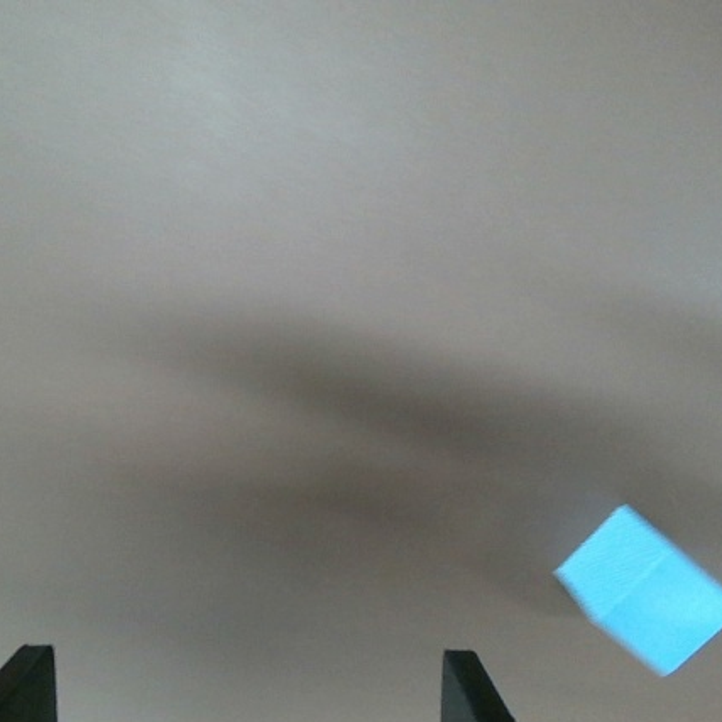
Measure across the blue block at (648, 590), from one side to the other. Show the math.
Actual size ≈ 6.1 cm
Edge pixels: (611, 635), (681, 552)
Size in pixels = √((681 − 611)² + (635 − 552)²) = 109 px
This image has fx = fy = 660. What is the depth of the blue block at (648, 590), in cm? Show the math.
Distance from the camera = focal length × actual size / size in pixels = 660 × 6.1 / 109 = 36.9 cm
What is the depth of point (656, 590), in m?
0.362
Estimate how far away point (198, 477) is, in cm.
40.6
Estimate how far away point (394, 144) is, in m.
0.351
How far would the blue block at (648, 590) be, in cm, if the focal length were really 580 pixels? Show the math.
Distance from the camera = focal length × actual size / size in pixels = 580 × 6.1 / 109 = 32.5 cm
